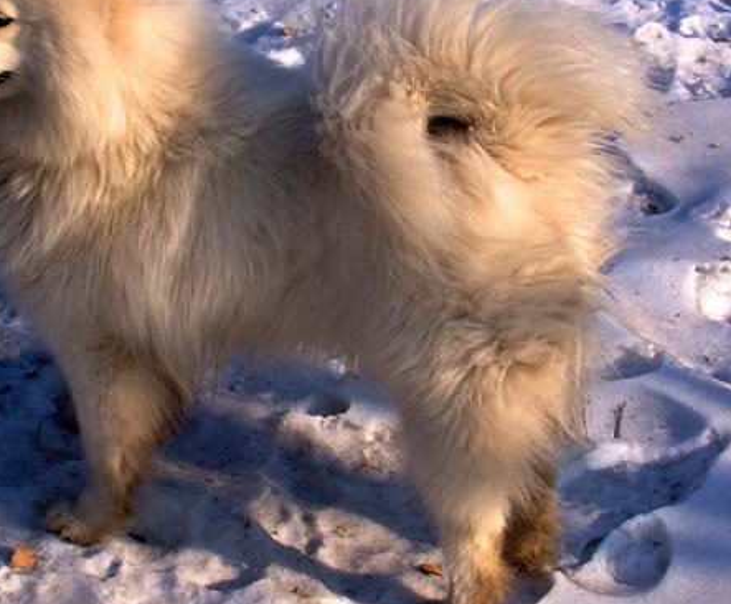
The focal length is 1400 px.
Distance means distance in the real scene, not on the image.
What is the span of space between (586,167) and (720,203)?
5.46 feet

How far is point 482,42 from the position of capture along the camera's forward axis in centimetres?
304

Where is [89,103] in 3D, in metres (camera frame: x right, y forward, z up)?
(-0.61, 3.03, 0.44)

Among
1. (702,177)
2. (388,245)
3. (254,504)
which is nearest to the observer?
(388,245)

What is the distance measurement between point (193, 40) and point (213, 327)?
67 centimetres

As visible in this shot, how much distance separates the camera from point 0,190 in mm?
3252

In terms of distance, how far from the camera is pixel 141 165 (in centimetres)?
317

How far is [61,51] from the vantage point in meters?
2.98

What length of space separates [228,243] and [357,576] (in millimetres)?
876

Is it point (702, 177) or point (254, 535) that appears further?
point (702, 177)

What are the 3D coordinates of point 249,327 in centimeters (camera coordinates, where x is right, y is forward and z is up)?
(-27, 332, -6)

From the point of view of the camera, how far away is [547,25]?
3.09m

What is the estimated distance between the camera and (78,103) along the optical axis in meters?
3.03

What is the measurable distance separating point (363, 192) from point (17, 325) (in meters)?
1.57

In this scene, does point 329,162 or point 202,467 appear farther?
point 202,467

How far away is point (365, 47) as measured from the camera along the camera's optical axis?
3064 millimetres

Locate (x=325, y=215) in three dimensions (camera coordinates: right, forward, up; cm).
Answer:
(-9, 313, 19)

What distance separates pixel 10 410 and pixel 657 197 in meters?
2.28

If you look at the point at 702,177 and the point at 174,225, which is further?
the point at 702,177

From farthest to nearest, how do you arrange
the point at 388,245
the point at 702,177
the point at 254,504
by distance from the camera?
1. the point at 702,177
2. the point at 254,504
3. the point at 388,245

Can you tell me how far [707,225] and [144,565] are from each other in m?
2.24

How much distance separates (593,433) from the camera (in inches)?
152

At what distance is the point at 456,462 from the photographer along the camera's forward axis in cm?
311
